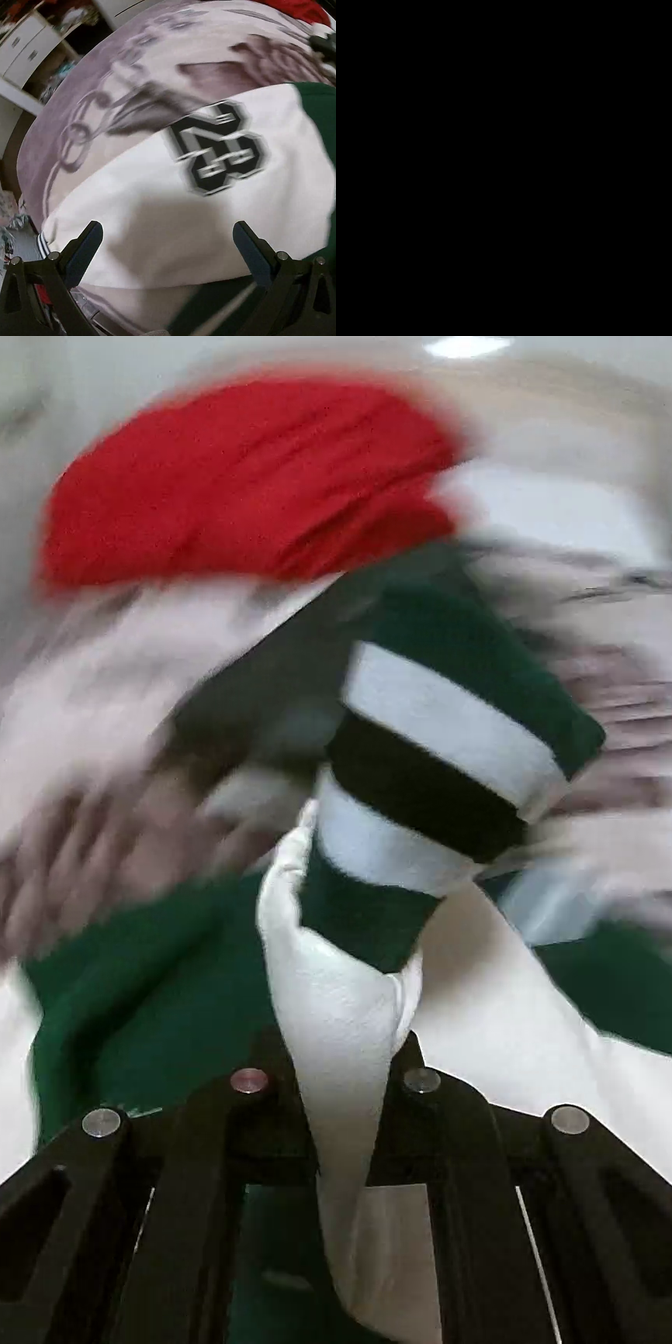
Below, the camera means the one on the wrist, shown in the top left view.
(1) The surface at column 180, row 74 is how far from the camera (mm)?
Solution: 248 mm.
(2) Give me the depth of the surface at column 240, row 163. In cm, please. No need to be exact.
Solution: 17 cm.
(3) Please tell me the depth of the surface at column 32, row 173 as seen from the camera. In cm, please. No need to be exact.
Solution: 30 cm.
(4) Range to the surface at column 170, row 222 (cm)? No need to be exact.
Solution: 17 cm.
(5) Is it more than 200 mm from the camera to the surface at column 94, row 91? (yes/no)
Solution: Yes.
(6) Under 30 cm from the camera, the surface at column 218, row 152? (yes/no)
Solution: Yes.
